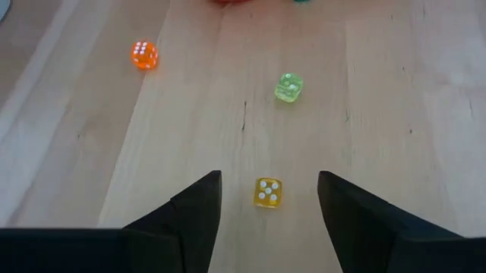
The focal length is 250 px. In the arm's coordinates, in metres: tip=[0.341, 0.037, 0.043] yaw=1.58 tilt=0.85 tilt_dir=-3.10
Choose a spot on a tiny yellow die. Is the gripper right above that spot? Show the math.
Tiny yellow die: pixel (267, 192)
Going straight down, the gripper lands at: (265, 202)
Offset right in the image ≈ 0.001 m
Offset up in the image ≈ 0.006 m
Image right, in the arm's axes = (cos(yaw), sin(yaw)) = (cos(1.58), sin(1.58)) = (-0.009, 1.000)
Image up, in the arm's axes = (-sin(yaw), cos(yaw)) = (-1.000, -0.009)
Move = offset right · image right + offset up · image up = 0.001 · (-0.009, 1.000) + 0.006 · (-1.000, -0.009) = (-0.006, 0.001) m
Goal = tip + move = (0.341, 0.037) + (-0.006, 0.001) = (0.335, 0.038) m
Distance to move = √((-0.006)² + 0.001²) = 0.006 m
Lined up (within 0.02 m)? 0.006 < 0.02, so yes
